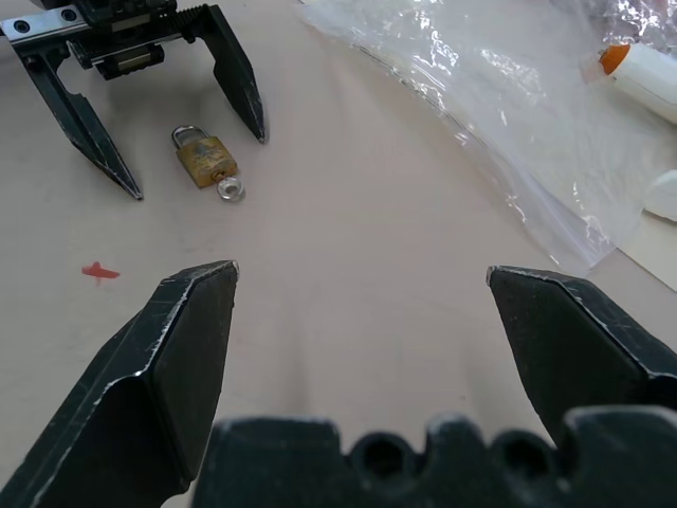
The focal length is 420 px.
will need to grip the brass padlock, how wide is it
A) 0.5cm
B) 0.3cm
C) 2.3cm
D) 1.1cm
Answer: C) 2.3cm
